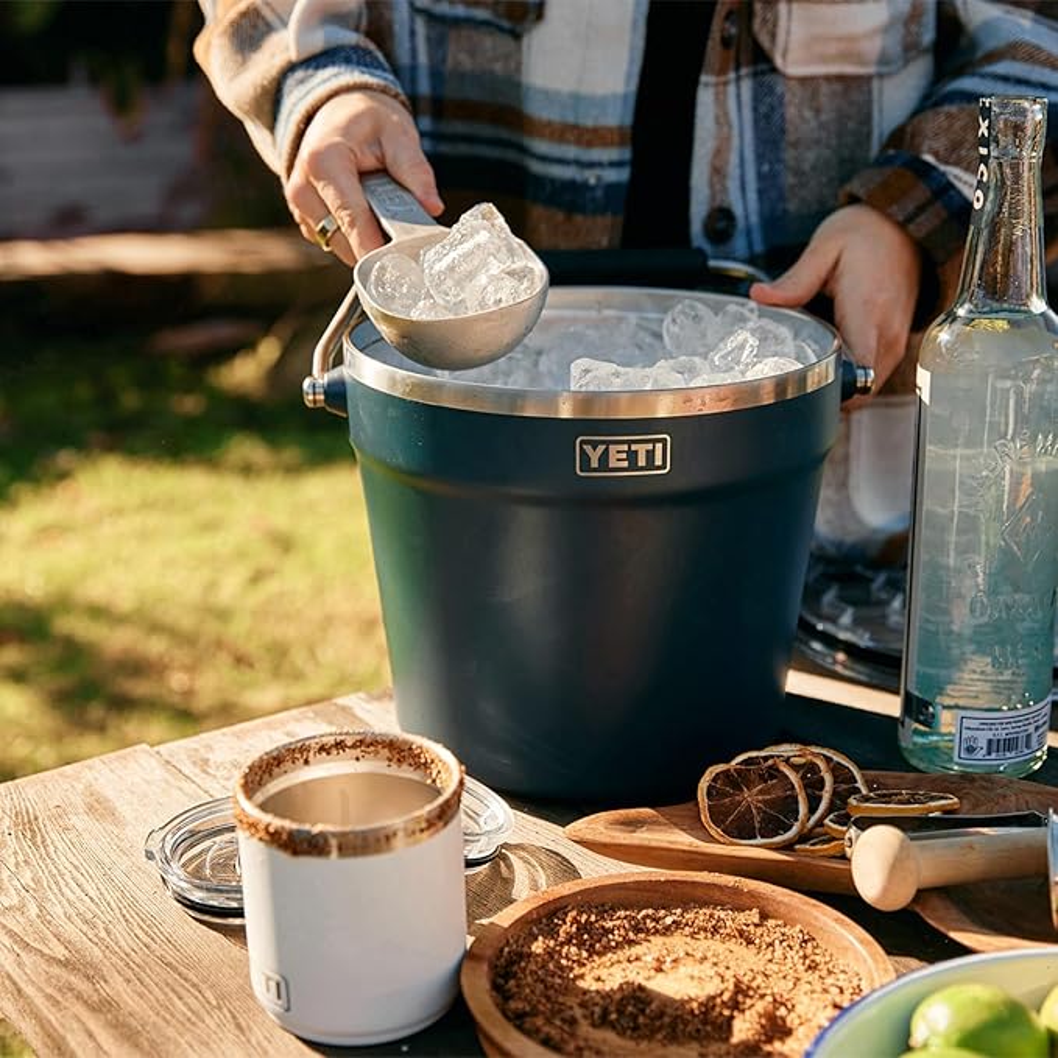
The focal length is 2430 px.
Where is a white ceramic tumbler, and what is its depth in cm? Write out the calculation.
Location: (354, 884)
Edges: (348, 731), (357, 1043)
Span in the image = sqrt((357 - 348)**2 + (1043 - 731)**2) = 312 px
Physical span ~ 12.9 cm
Distance = focal length * physical span / span in the image = 2430 * 12.9 / 312 = 100.5 cm
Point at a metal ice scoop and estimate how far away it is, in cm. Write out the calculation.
Location: (449, 329)
Edges: (360, 178), (491, 359)
Span in the image = sqrt((491 - 360)**2 + (359 - 178)**2) = 223 px
Physical span ~ 10.9 cm
Distance = focal length * physical span / span in the image = 2430 * 10.9 / 223 = 118.8 cm
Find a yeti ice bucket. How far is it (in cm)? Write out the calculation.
Location: (586, 553)
Edges: (306, 394), (787, 652)
Span in the image = sqrt((787 - 306)**2 + (652 - 394)**2) = 546 px
Physical span ~ 26.2 cm
Distance = focal length * physical span / span in the image = 2430 * 26.2 / 546 = 116.6 cm
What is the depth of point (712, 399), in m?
1.127
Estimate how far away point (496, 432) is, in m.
1.126
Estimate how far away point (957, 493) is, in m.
1.191
